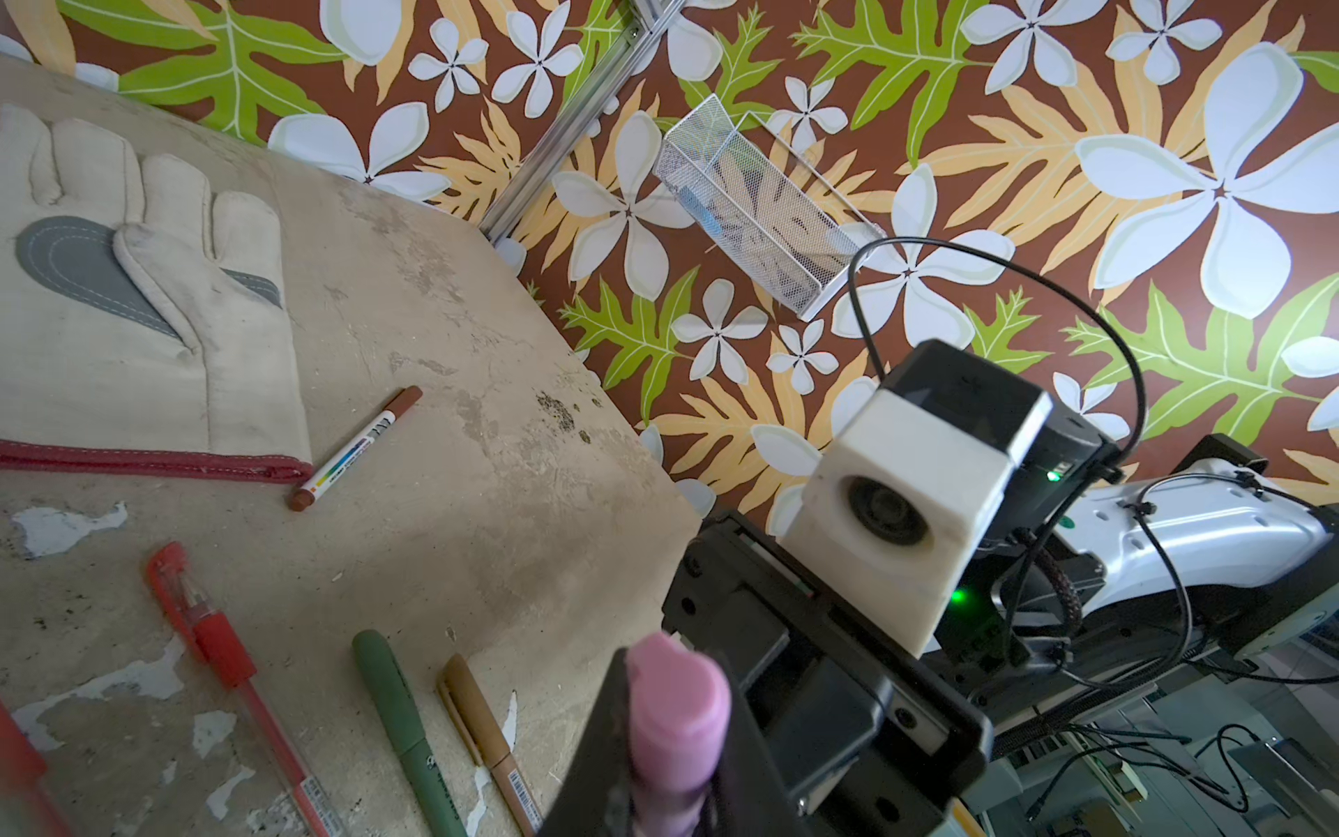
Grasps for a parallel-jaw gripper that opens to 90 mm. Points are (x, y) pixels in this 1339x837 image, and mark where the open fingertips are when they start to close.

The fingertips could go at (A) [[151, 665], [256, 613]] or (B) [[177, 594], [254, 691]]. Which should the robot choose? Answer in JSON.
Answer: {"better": "A", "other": "too_narrow"}

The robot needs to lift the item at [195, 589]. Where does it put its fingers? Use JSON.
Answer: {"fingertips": [[160, 659], [248, 618]]}

